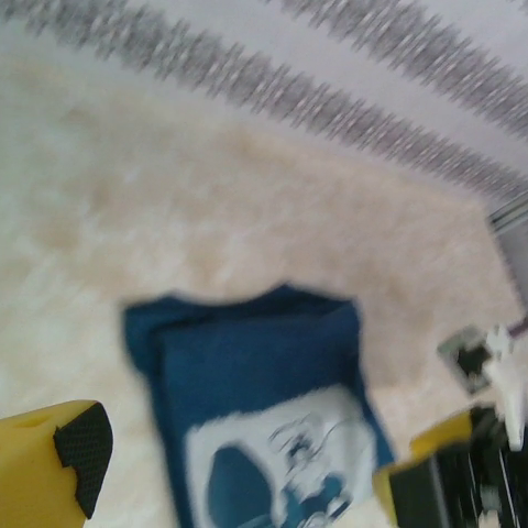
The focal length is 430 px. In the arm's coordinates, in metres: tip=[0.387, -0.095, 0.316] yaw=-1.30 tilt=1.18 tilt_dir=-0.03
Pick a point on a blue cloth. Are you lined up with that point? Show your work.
Blue cloth: at (273, 435)
Going straight down, the gripper lands at: (63, 523)
Offset right in the picture ≈ 0.141 m
Offset up in the picture ≈ 0.076 m
Picture right, in the arm's axes = (cos(yaw), sin(yaw)) = (cos(-1.30), sin(-1.30)) = (0.267, -0.964)
Picture up, in the arm's axes = (-sin(yaw), cos(yaw)) = (0.964, 0.267)
Move = offset right × picture right + offset up × picture up = 0.141 × (0.267, -0.964) + 0.076 × (0.964, 0.267) = (0.111, -0.116) m
New position = tip + move = (0.387, -0.095) + (0.111, -0.116) = (0.498, -0.211) m
Distance to move = √(0.111² + (-0.116)²) = 0.161 m
Lined up (within 0.02 m)? 0.161 ≥ 0.02, so no
